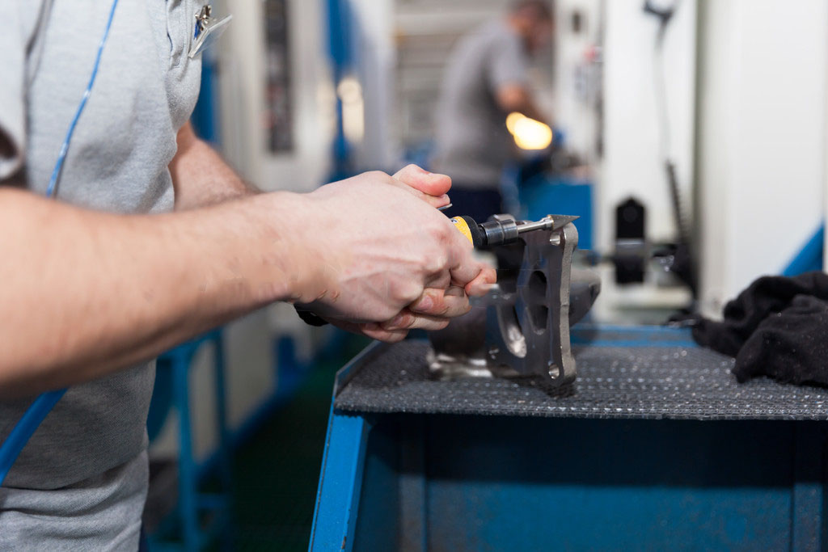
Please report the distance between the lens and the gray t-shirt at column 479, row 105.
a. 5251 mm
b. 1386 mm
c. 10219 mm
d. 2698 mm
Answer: d.
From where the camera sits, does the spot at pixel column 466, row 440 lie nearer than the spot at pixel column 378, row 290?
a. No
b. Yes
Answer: a.
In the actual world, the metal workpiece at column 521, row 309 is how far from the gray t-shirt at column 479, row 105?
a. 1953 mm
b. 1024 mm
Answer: a.
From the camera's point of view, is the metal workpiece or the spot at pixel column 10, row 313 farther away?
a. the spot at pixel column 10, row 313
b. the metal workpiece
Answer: b.
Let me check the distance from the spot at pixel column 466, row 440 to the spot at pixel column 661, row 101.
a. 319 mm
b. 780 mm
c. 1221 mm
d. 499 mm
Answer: b.
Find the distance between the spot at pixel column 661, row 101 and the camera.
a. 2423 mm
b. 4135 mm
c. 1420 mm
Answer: c.
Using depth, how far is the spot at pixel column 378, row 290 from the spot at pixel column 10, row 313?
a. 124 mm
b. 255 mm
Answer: b.
